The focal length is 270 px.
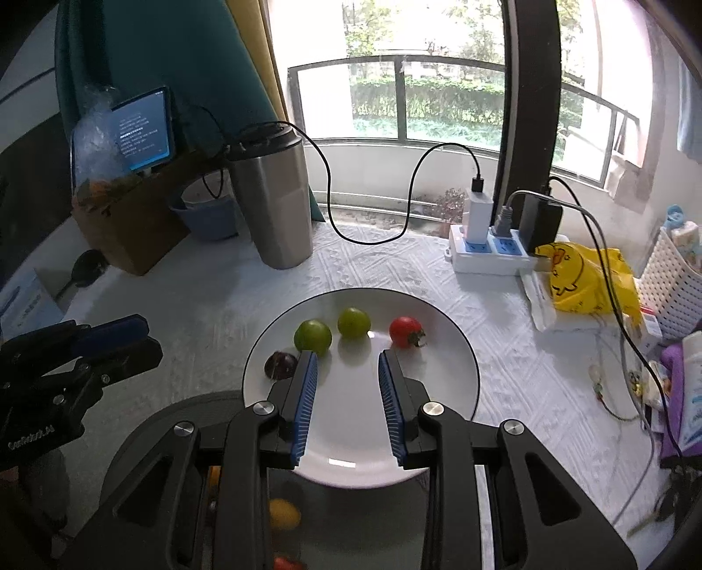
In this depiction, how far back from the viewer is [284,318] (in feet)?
0.769

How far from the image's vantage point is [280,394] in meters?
0.088

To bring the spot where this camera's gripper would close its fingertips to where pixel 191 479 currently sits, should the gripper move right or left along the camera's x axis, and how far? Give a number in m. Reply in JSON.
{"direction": "left", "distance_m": 0.043}

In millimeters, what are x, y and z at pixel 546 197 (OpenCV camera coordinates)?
(204, -92, 210)

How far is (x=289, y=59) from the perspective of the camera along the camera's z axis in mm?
1353

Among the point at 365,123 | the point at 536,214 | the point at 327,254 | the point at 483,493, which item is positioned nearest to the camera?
the point at 483,493

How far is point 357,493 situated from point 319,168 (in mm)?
1970

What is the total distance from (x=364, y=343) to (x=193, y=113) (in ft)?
1.703

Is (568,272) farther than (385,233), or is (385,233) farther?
(385,233)

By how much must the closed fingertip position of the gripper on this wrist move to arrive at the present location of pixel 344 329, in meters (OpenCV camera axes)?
(-0.003, 0.000, 0.100)

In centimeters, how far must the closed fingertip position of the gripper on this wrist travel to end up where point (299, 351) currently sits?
10.1

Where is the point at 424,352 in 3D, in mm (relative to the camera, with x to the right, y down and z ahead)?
(66, 56, 220)

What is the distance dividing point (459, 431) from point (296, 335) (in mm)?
172

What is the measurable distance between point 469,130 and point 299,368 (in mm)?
1823

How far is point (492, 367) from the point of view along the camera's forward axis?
20.6 centimetres

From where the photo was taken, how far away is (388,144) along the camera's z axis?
5.234 ft

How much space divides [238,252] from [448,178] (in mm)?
1586

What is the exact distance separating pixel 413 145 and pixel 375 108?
0.361 meters

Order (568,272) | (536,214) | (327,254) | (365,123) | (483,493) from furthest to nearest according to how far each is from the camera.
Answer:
1. (365,123)
2. (327,254)
3. (536,214)
4. (568,272)
5. (483,493)

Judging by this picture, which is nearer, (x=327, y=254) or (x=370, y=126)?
(x=327, y=254)

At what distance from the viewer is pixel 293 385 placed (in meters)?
0.092

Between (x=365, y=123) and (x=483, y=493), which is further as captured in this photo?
(x=365, y=123)

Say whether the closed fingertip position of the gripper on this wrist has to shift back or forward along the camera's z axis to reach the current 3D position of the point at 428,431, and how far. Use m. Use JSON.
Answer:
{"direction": "back", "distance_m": 0.057}

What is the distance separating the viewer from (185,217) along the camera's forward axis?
337mm

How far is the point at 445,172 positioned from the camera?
5.103ft

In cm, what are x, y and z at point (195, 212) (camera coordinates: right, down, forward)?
(-21.2, -10.5, 32.8)

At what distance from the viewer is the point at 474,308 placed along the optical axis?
25.8 cm
